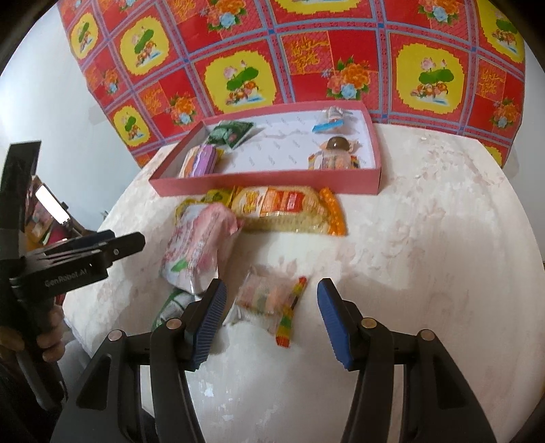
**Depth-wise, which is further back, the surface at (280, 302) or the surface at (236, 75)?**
The surface at (236, 75).

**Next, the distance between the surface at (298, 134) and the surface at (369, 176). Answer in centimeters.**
14.9cm.

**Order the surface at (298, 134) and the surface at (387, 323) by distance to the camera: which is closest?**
The surface at (387, 323).

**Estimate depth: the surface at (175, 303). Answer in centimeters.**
12.8cm.

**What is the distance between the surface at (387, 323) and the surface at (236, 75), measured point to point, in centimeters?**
36.2cm.

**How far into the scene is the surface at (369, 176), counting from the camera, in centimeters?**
16.6cm.

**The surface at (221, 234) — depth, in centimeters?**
14.5cm.

